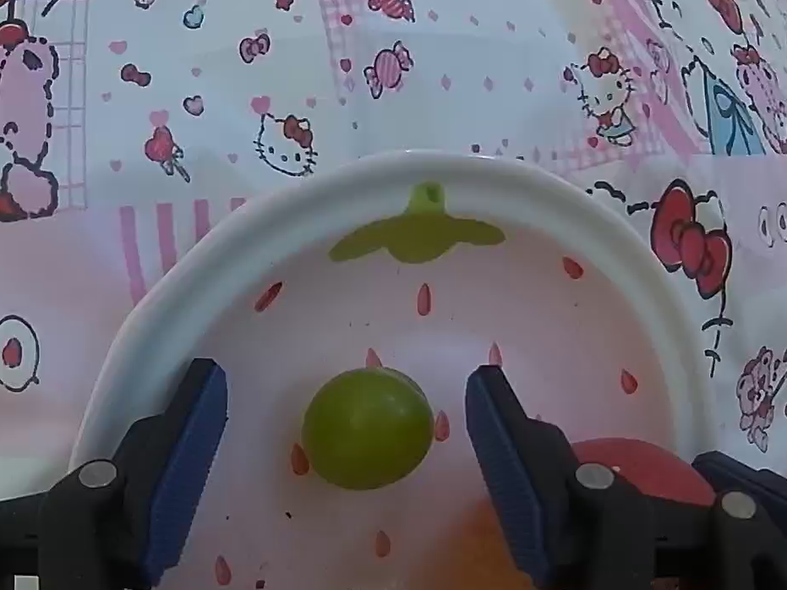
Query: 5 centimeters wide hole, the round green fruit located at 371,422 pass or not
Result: Yes
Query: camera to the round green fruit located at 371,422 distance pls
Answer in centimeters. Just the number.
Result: 11.8
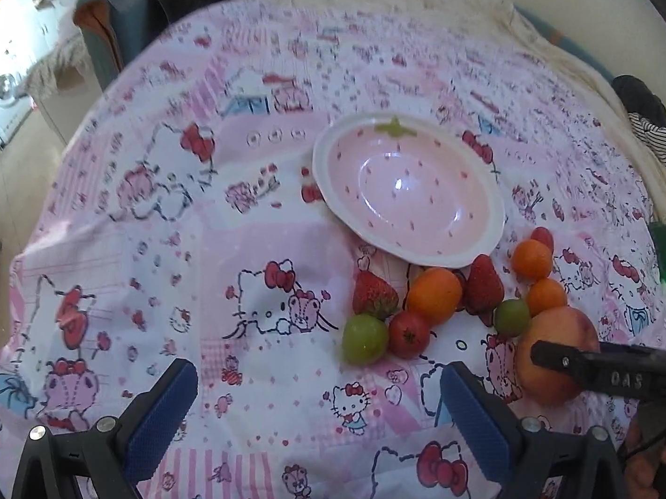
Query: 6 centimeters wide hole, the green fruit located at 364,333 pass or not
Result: Yes
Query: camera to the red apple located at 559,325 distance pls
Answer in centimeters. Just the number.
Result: 15.7
